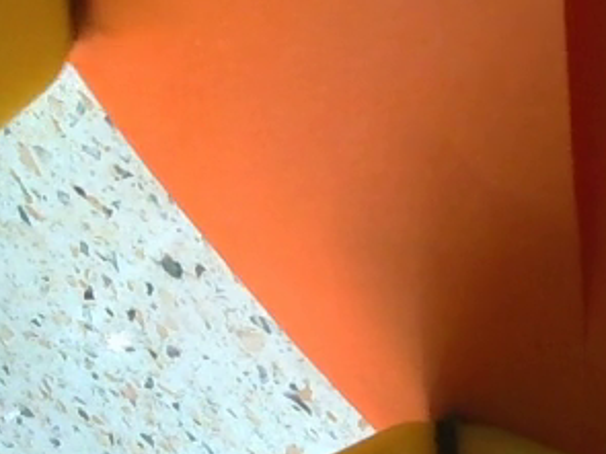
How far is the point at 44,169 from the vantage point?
0.393 ft

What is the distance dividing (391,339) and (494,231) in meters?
0.022

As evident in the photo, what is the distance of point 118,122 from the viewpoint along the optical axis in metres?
0.101

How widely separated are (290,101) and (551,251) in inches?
1.14

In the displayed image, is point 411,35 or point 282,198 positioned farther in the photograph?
point 282,198

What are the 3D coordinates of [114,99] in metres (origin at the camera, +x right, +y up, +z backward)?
(-0.022, 0.015, -0.099)

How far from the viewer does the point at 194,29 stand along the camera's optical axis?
83mm

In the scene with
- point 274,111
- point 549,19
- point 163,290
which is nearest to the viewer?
point 549,19

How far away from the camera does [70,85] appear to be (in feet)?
0.348

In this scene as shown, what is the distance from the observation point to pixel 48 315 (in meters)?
0.141

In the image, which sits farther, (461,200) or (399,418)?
(399,418)

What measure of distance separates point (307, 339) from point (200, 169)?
0.024 m

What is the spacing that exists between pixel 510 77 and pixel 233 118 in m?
0.033

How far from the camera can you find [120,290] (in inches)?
4.84

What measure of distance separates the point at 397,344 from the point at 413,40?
3.5cm

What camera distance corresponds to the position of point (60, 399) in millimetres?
154

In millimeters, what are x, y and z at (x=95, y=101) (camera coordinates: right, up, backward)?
(-25, 16, -105)

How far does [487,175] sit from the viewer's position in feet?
0.227

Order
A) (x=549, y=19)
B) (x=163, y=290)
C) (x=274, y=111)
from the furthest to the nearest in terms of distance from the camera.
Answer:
(x=163, y=290), (x=274, y=111), (x=549, y=19)

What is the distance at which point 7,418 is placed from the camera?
174 mm

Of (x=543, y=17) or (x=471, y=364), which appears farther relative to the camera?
(x=471, y=364)

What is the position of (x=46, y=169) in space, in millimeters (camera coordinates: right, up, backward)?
(-35, 8, -120)
